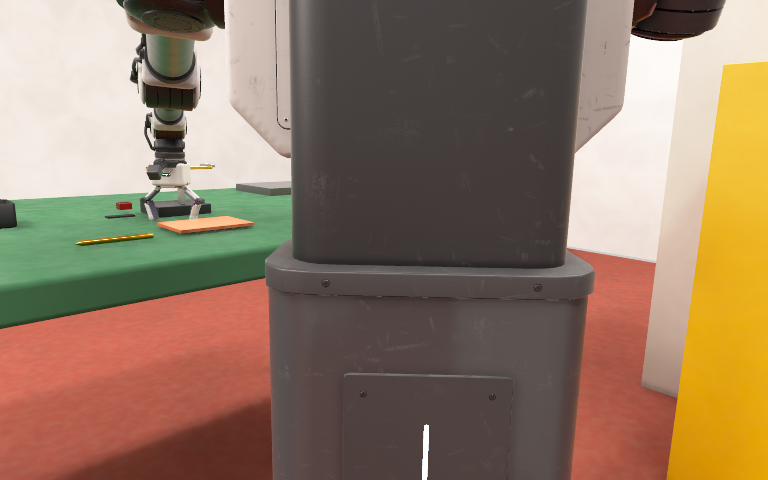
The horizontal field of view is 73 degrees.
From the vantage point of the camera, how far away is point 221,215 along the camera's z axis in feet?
4.194

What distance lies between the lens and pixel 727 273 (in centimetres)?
138.8

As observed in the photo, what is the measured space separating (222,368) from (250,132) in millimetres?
4594

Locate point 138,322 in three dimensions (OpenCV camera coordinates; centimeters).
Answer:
(-134.7, 45.3, 284.9)

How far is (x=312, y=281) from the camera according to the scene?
321 mm

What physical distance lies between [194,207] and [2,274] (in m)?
0.490

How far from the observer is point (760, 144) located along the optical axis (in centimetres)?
130.3

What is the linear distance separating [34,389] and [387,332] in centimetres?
231.0

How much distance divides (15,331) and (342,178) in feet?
10.036

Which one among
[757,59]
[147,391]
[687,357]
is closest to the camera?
[687,357]

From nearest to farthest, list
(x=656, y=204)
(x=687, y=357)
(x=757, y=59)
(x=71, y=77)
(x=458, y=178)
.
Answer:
(x=458, y=178), (x=687, y=357), (x=757, y=59), (x=656, y=204), (x=71, y=77)

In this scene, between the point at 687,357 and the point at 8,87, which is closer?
the point at 687,357

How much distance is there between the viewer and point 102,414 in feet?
6.255

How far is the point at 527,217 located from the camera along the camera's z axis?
1.077 ft

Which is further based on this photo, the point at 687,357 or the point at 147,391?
the point at 147,391

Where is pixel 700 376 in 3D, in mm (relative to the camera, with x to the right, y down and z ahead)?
(893, 385, 1465)

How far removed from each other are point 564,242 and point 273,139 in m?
0.248

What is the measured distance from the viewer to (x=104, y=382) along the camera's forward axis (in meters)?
2.153

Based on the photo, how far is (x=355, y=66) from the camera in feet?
1.026

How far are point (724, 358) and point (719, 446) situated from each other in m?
0.256

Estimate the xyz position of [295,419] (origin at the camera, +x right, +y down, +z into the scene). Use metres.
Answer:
(-0.059, 0.119, 0.343)

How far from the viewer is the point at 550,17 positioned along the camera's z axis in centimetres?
30.6
